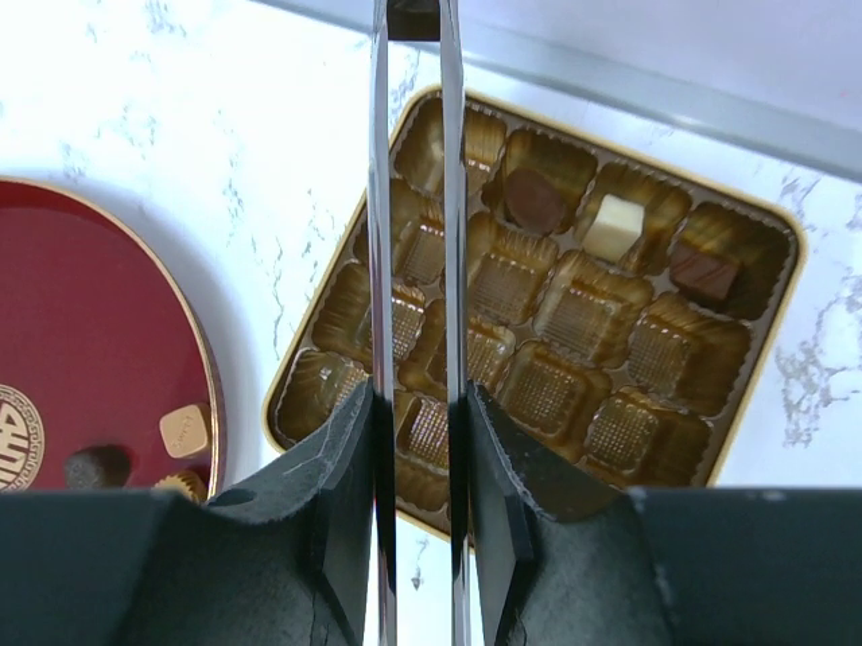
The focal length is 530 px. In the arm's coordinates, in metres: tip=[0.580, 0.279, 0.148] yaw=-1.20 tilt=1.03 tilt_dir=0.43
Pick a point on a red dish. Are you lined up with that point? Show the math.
Red dish: at (103, 343)
Where the gripper would land if lowered straight down: (446, 404)
Offset right in the image ≈ -0.196 m
Offset up in the image ≈ 0.034 m
Image right, in the arm's axes = (cos(yaw), sin(yaw)) = (cos(-1.20), sin(-1.20)) = (0.362, -0.932)
Image up, in the arm's axes = (-sin(yaw), cos(yaw)) = (0.932, 0.362)
Move = offset right × image right + offset up × image up = -0.196 × (0.362, -0.932) + 0.034 × (0.932, 0.362) = (-0.039, 0.195) m
New position = tip + move = (0.580, 0.279) + (-0.039, 0.195) = (0.541, 0.474) m
Distance to move = √((-0.039)² + 0.195²) = 0.199 m
Lined up (within 0.02 m)? 0.199 ≥ 0.02, so no
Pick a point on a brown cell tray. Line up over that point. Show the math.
Brown cell tray: at (624, 373)
Where the gripper would land if lowered straight down: (446, 404)
Offset right in the image ≈ 0.075 m
Offset up in the image ≈ 0.012 m
Image right, in the arm's axes = (cos(yaw), sin(yaw)) = (cos(-1.20), sin(-1.20)) = (0.362, -0.932)
Image up, in the arm's axes = (-sin(yaw), cos(yaw)) = (0.932, 0.362)
Move = offset right × image right + offset up × image up = 0.075 × (0.362, -0.932) + 0.012 × (0.932, 0.362) = (0.038, -0.066) m
New position = tip + move = (0.580, 0.279) + (0.038, -0.066) = (0.618, 0.213) m
Distance to move = √(0.038² + (-0.066)²) = 0.076 m
Lined up to begin with (within 0.02 m)? 0.076 ≥ 0.02, so no
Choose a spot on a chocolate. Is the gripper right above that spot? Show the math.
Chocolate: at (534, 202)
Where the gripper would land if lowered straight down: (446, 404)
Offset right in the image ≈ 0.044 m
Offset up in the image ≈ 0.093 m
Image right, in the arm's axes = (cos(yaw), sin(yaw)) = (cos(-1.20), sin(-1.20)) = (0.362, -0.932)
Image up, in the arm's axes = (-sin(yaw), cos(yaw)) = (0.932, 0.362)
Move = offset right × image right + offset up × image up = 0.044 × (0.362, -0.932) + 0.093 × (0.932, 0.362) = (0.103, -0.007) m
New position = tip + move = (0.580, 0.279) + (0.103, -0.007) = (0.683, 0.272) m
Distance to move = √(0.103² + (-0.007)²) = 0.103 m
Lined up (within 0.02 m)? 0.103 ≥ 0.02, so no
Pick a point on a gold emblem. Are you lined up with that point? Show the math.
Gold emblem: at (22, 434)
Where the gripper would land if lowered straight down: (446, 404)
Offset right in the image ≈ -0.242 m
Offset up in the image ≈ -0.015 m
Image right, in the arm's axes = (cos(yaw), sin(yaw)) = (cos(-1.20), sin(-1.20)) = (0.362, -0.932)
Image up, in the arm's axes = (-sin(yaw), cos(yaw)) = (0.932, 0.362)
Move = offset right × image right + offset up × image up = -0.242 × (0.362, -0.932) + (-0.015) × (0.932, 0.362) = (-0.102, 0.220) m
New position = tip + move = (0.580, 0.279) + (-0.102, 0.220) = (0.478, 0.499) m
Distance to move = √((-0.102)² + 0.220²) = 0.242 m
Lined up (within 0.02 m)? 0.242 ≥ 0.02, so no
